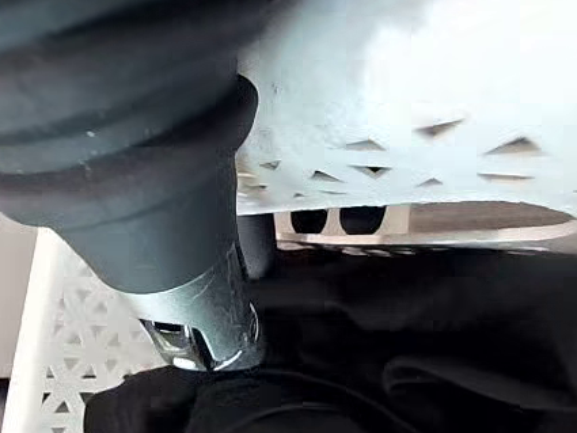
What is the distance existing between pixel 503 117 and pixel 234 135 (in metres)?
0.044

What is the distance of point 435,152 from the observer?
0.077 meters

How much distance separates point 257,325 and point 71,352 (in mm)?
92

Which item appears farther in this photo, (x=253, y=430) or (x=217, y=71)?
(x=253, y=430)

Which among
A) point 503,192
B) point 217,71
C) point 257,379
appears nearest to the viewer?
point 217,71

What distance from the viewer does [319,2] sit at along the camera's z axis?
6.2 cm

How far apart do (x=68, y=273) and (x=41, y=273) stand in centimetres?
1.0

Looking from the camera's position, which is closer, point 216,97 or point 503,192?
point 216,97

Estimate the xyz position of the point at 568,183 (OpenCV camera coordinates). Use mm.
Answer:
(48, -6, 77)

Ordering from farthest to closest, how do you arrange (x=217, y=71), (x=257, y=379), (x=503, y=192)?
(x=257, y=379)
(x=503, y=192)
(x=217, y=71)

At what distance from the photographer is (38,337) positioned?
149 millimetres

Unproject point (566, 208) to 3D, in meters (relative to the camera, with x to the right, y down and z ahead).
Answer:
(0.052, -0.001, 0.082)

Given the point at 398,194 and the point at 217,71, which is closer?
the point at 217,71

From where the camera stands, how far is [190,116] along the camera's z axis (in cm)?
5.5

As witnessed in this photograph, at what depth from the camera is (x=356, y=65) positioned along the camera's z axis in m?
0.068

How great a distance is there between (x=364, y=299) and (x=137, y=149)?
0.092 m

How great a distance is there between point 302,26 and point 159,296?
1.97 inches

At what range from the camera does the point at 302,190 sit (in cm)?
10.0

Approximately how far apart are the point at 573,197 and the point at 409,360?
0.190 ft

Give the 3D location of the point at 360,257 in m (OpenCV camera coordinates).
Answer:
(0.024, 0.014, 0.140)

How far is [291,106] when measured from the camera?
76mm

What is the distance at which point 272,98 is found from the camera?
7.5 centimetres

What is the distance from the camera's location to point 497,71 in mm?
66
